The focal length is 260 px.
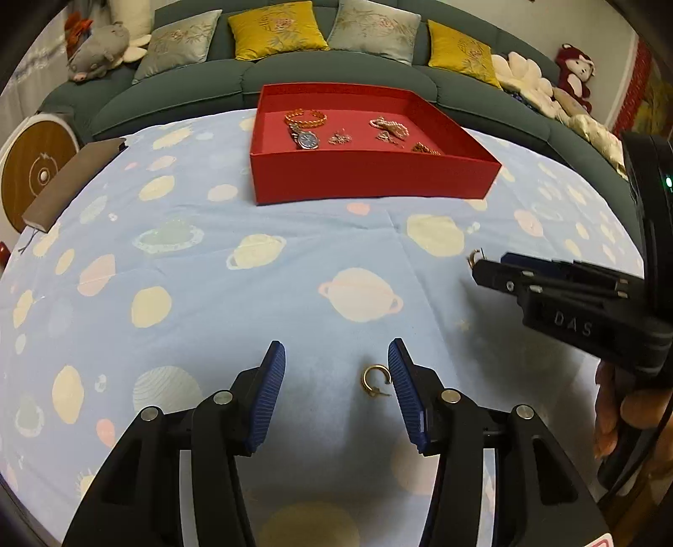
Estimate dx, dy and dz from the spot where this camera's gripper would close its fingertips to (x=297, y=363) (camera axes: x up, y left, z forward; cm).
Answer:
(-1.0, 2.2, 0.9)

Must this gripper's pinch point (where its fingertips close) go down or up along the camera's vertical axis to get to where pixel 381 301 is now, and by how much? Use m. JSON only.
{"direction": "up", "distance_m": 0.023}

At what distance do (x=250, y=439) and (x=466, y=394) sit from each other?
12.8cm

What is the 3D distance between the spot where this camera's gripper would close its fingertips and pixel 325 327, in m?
0.025

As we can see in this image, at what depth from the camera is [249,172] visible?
9.28 inches

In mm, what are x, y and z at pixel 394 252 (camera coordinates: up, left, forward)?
(23, -42, 191)

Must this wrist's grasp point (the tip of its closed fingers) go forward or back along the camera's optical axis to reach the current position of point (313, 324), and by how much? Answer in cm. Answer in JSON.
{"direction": "forward", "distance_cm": 2.3}

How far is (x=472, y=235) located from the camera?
212 millimetres

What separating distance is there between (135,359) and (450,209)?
0.286 metres

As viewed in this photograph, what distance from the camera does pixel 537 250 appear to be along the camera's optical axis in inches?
8.52

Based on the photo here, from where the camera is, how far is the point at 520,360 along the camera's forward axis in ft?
0.486

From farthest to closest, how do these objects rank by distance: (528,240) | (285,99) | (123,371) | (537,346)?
(285,99) > (528,240) > (537,346) > (123,371)

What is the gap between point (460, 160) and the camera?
199 millimetres

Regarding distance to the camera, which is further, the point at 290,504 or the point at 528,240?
the point at 528,240

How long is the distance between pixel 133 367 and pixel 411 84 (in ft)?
3.429

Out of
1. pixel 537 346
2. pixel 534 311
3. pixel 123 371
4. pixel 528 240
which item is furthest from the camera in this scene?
pixel 528 240

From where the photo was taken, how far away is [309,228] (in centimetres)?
19.7

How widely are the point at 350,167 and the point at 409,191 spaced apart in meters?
0.065

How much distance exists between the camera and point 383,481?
10.5 centimetres

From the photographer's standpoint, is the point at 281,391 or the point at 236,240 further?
the point at 236,240

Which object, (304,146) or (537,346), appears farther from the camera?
(304,146)

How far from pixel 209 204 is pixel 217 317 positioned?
0.114 m

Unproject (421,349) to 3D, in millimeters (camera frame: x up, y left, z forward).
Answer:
(-41, -51, 150)

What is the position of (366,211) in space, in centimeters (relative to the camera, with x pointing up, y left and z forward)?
(6.0, -2.4, 21.4)

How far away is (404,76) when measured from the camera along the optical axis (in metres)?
0.708

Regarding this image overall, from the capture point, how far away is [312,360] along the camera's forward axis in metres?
0.141

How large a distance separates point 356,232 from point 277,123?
23.0 centimetres
